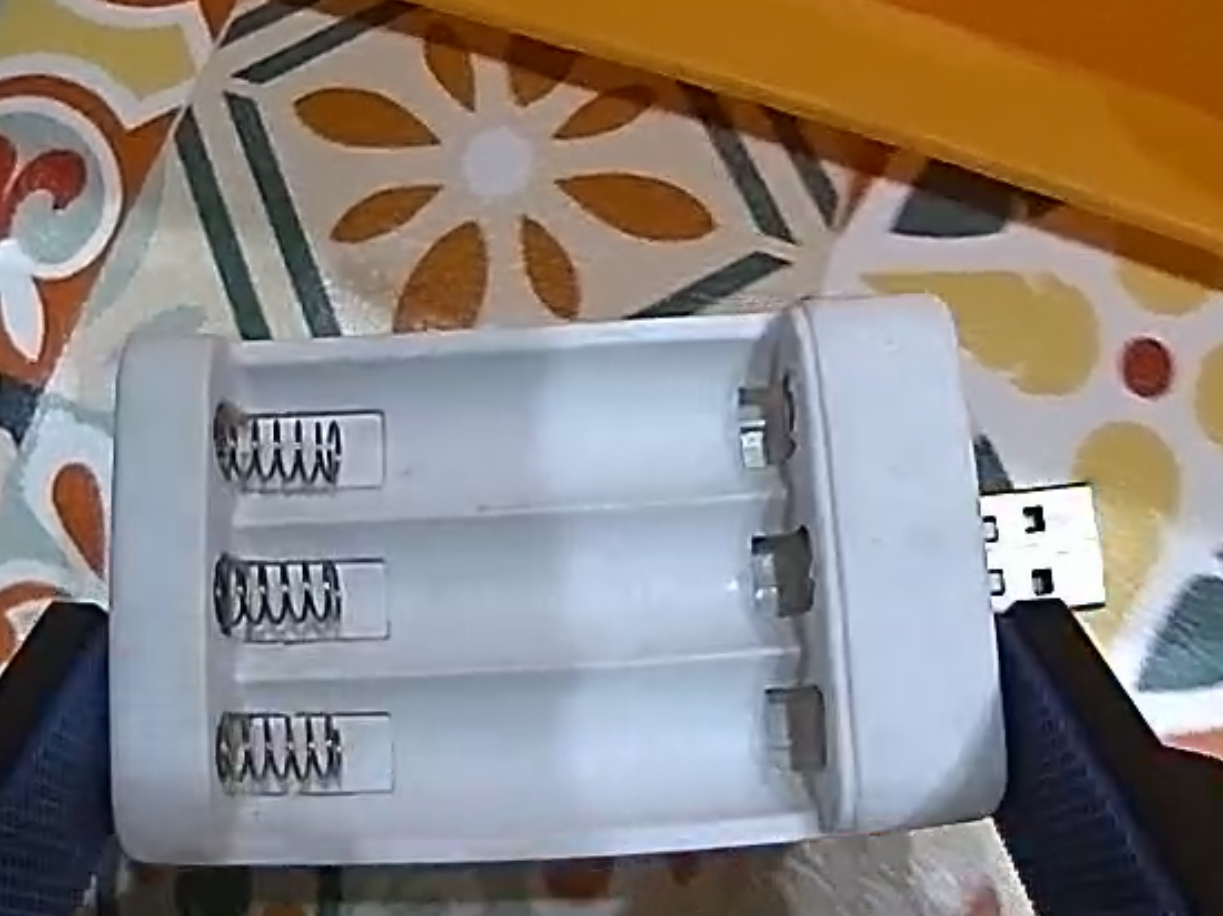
breadth of the white USB battery charger:
4.6 centimeters
depth reading for the white USB battery charger:
11.5 centimeters
